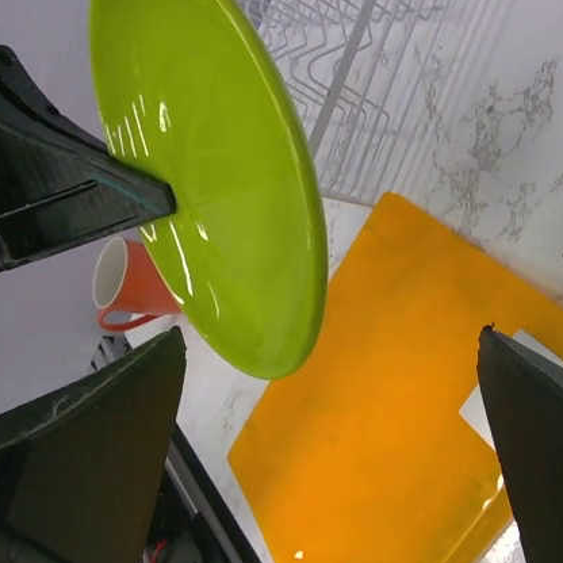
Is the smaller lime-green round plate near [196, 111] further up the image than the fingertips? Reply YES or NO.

YES

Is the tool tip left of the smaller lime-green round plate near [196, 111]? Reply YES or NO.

NO

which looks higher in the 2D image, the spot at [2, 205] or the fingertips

the spot at [2, 205]

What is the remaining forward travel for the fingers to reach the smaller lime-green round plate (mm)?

91 millimeters

